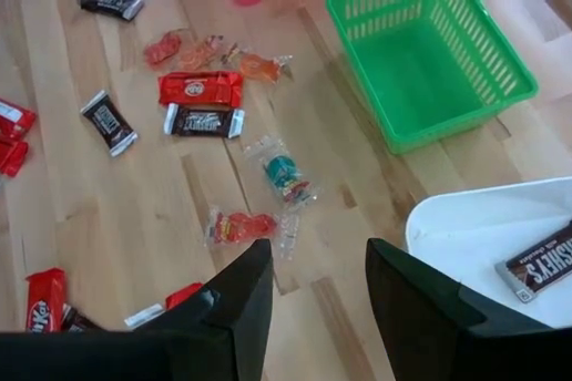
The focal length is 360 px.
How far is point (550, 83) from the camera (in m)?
0.315
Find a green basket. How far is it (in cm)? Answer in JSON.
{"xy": [442, 72], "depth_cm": 32.8}
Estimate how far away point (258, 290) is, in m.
0.079
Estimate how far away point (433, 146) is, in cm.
31.1
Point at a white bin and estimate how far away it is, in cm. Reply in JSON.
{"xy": [471, 227], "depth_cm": 27.9}
